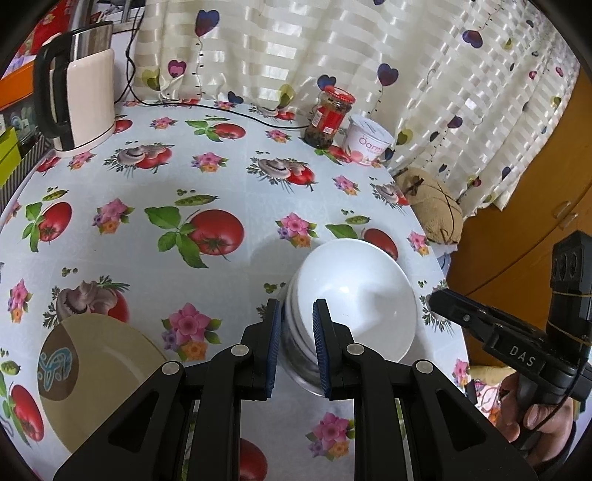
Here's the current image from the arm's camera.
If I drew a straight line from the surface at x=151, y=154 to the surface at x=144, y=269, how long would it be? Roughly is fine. 207 millimeters.
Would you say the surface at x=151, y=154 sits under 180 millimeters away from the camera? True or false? False.
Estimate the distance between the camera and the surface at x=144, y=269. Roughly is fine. 199 millimeters.
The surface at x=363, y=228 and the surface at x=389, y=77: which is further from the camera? The surface at x=389, y=77.
